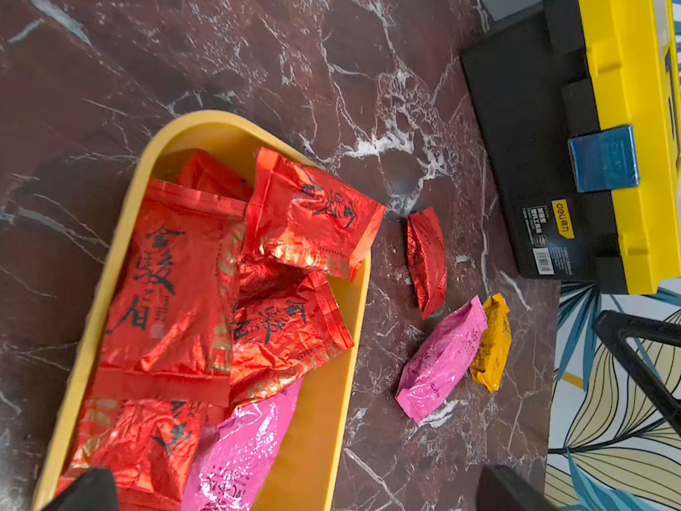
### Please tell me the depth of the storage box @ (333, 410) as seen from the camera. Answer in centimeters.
about 25.2cm

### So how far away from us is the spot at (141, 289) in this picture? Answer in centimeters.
about 15.3cm

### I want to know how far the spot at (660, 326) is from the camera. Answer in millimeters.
about 261mm

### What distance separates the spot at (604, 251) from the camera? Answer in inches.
about 21.0in

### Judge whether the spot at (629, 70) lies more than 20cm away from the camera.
yes

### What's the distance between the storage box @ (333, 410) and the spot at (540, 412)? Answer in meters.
about 0.562m

